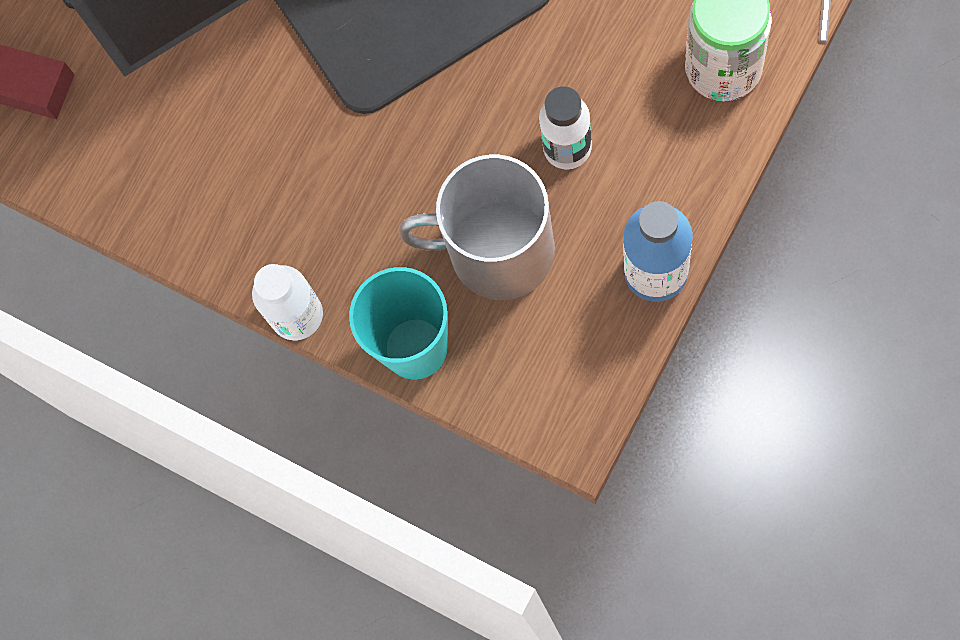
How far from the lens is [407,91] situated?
1.484m

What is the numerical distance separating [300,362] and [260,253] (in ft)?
2.519

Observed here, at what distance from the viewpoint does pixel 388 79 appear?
4.864 ft

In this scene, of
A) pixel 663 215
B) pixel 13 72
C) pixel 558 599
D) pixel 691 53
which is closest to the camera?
pixel 663 215

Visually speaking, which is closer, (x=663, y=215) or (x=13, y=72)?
(x=663, y=215)

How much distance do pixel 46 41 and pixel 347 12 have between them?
0.280m

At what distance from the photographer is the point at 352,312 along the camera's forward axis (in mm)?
1325

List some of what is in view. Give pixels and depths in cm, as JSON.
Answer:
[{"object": "mug", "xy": [491, 226], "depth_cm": 144.6}, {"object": "bottle", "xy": [287, 301], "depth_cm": 136.0}]

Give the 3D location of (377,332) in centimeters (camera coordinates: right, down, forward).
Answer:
(-8.5, 1.0, 139.5)

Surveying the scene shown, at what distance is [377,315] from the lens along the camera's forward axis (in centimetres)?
138.3

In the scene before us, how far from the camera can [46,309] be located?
227.0 centimetres

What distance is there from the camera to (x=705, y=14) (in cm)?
135.5

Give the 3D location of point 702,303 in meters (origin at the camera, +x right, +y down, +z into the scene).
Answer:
(0.291, -0.022, 2.193)

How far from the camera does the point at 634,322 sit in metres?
1.417

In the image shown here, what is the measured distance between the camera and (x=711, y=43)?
135.6 cm

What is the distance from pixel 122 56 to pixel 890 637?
1.234 m

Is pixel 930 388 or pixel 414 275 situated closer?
pixel 414 275

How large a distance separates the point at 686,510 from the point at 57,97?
99.7 cm
